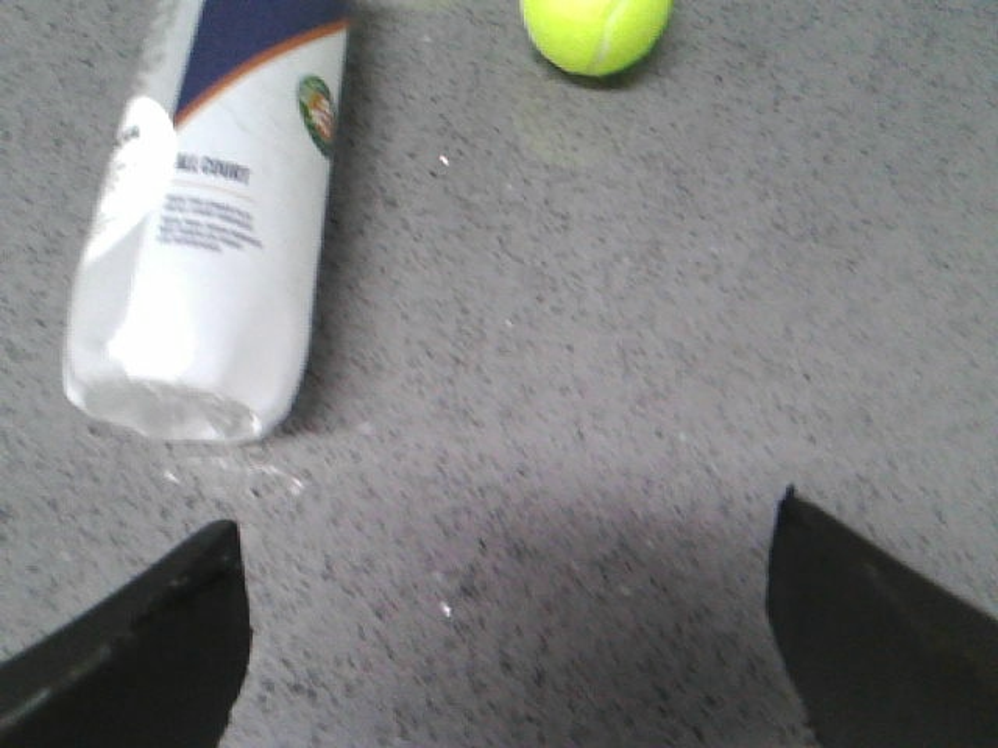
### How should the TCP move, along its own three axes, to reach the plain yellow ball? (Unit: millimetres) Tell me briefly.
That's 36 millimetres to the right, 82 millimetres up and 260 millimetres forward.

